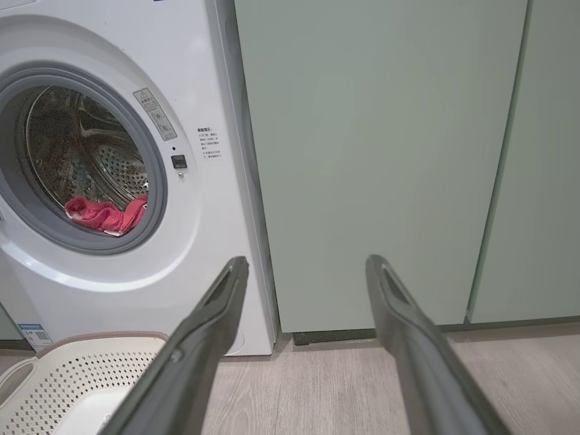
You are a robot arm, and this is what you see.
Question: Does the camera see the surface at <435, 358> at a greater distance than the surface at <469, 196>? (Y/N)
Answer: N

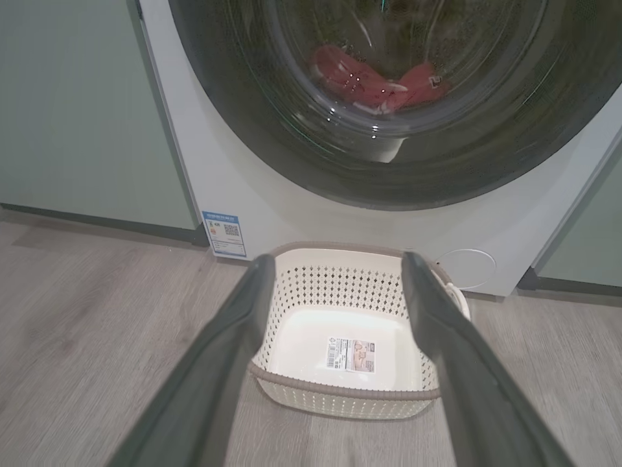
Question: Does the camera see the basket at <341, 390> at a greater distance than the surface at <59, 445>? (Y/N)
Answer: N

